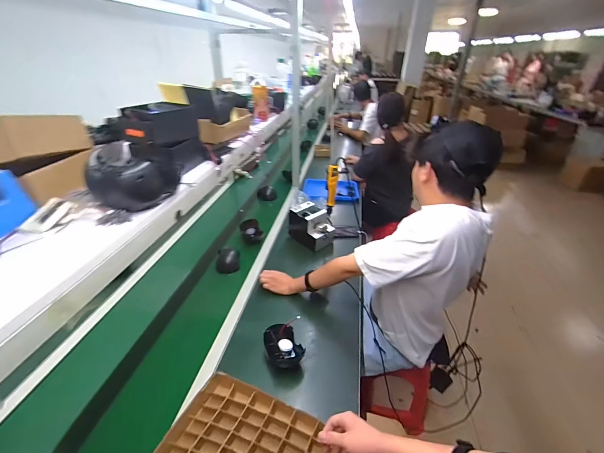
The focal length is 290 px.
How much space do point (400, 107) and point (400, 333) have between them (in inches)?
55.43

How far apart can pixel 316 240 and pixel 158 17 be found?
1.290 metres

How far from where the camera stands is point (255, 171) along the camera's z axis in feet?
7.635

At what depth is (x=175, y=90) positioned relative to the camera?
0.769 meters

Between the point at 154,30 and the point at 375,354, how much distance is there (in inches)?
68.69

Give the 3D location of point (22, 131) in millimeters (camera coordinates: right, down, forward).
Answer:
(-494, -168, 505)

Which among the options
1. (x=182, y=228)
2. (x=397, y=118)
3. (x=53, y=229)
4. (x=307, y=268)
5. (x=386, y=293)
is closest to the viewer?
(x=53, y=229)

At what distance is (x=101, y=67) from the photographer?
4.120 ft

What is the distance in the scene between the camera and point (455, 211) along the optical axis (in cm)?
80.3

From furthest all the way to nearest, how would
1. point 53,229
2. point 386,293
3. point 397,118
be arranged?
point 397,118, point 386,293, point 53,229

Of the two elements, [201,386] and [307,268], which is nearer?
[201,386]

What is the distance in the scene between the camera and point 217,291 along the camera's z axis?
3.843 ft

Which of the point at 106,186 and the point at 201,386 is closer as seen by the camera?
the point at 106,186

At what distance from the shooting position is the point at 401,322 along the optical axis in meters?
0.971

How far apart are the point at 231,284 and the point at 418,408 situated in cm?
99.2

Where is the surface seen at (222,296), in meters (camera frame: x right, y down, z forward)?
(-0.328, 0.290, 1.176)

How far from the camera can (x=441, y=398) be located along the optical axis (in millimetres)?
1227

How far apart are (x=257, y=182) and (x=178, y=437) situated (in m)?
1.784

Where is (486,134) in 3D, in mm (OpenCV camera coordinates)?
(493, -245, 760)

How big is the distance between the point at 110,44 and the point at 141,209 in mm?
1206

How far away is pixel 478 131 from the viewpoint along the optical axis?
77.1cm

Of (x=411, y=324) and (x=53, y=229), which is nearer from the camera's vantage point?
(x=53, y=229)

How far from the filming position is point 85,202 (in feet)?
1.726
